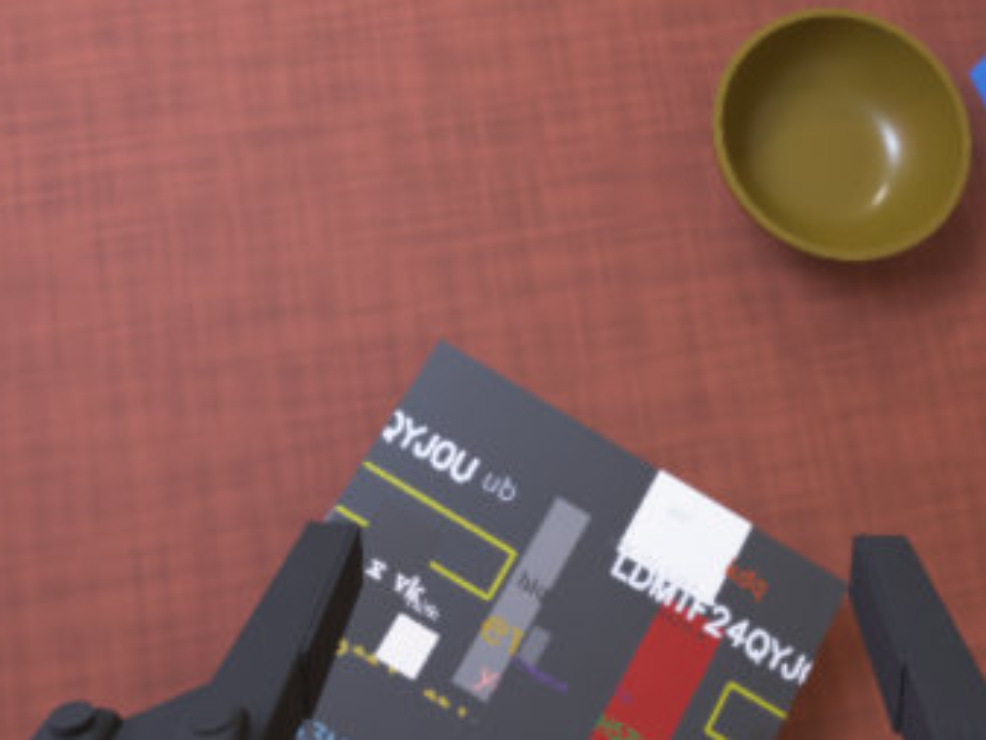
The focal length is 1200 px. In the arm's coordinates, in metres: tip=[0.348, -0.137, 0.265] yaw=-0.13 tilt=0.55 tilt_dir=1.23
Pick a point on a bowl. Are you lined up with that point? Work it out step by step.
Bowl: at (841, 136)
Going straight down, the gripper lands at: (525, 557)
Gap right in the picture ≈ 0.109 m
Gap up in the picture ≈ 0.150 m
Picture right, in the arm's axes = (cos(yaw), sin(yaw)) = (cos(-0.13), sin(-0.13)) = (0.992, -0.130)
Picture up, in the arm's axes = (-sin(yaw), cos(yaw)) = (0.130, 0.992)
Move = gap right · picture right + gap up · picture up = 0.109 · (0.992, -0.130) + 0.150 · (0.130, 0.992) = (0.128, 0.135) m
New position = tip + move = (0.348, -0.137) + (0.128, 0.135) = (0.476, -0.002) m
Distance to move = √(0.128² + 0.135²) = 0.186 m
Lined up (within 0.02 m)? 0.186 ≥ 0.02, so no
